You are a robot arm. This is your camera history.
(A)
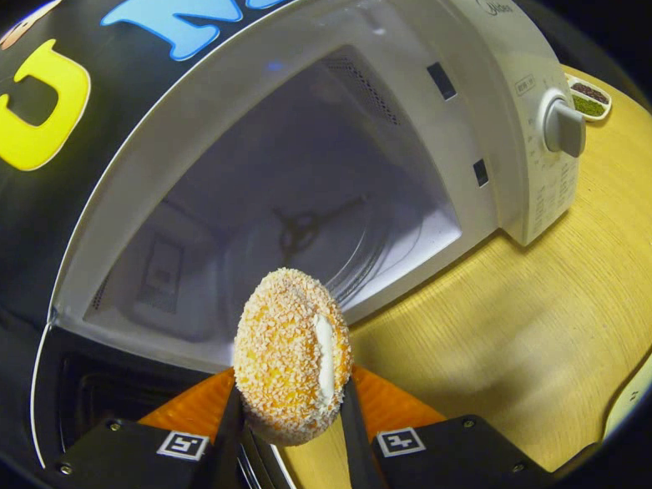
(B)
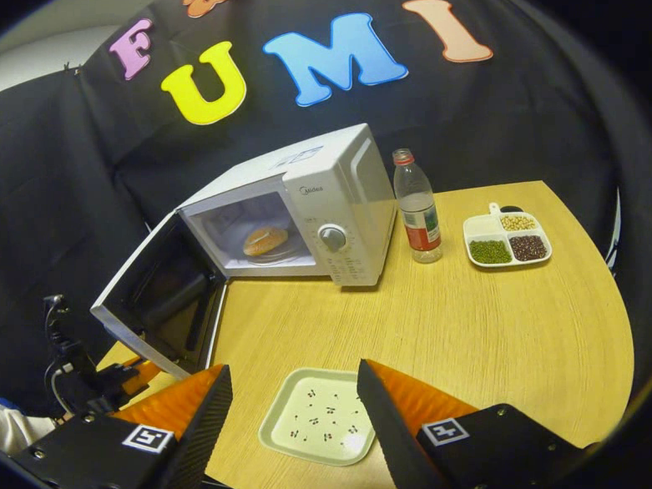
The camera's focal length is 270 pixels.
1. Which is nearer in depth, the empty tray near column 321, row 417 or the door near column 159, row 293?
the empty tray
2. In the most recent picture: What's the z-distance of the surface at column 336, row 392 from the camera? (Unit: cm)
30.5 cm
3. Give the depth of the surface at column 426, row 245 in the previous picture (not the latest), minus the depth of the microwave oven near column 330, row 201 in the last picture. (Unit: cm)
-15.6 cm
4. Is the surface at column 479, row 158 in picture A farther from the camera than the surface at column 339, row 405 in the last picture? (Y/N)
N
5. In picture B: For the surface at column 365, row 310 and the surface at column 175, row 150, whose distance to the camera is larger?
the surface at column 175, row 150
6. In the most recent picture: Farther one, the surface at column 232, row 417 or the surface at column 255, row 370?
the surface at column 255, row 370
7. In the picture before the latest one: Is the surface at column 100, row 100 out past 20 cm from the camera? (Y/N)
Y
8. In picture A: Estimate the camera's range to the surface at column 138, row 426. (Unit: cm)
5.2 cm
